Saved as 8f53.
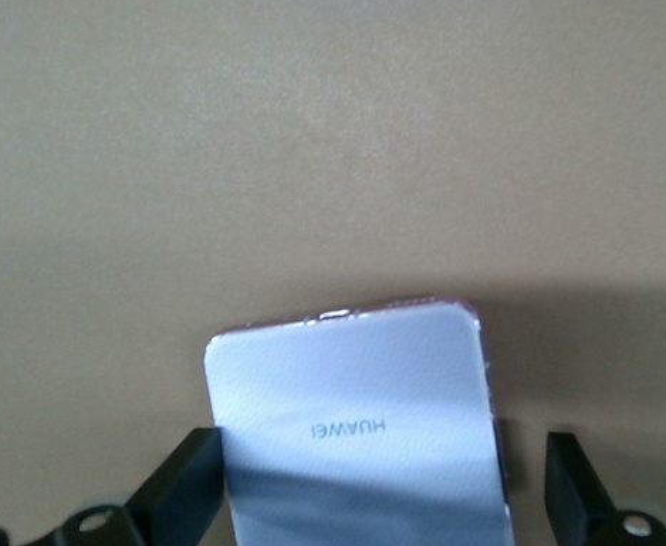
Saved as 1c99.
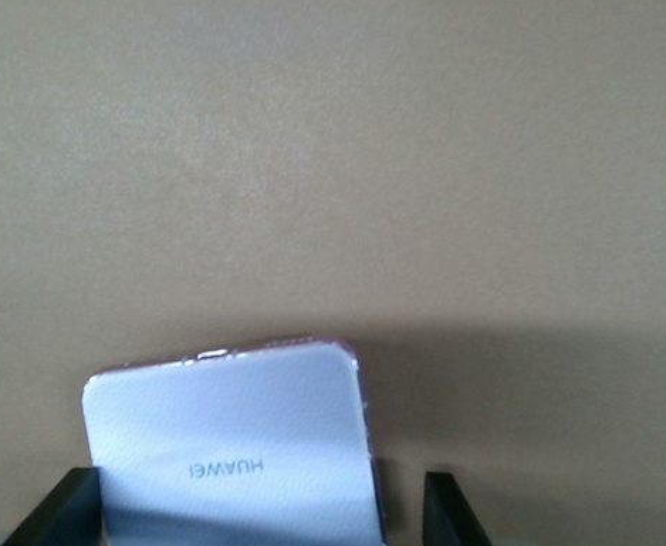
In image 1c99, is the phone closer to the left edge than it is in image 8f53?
Yes
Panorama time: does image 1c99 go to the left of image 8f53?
No
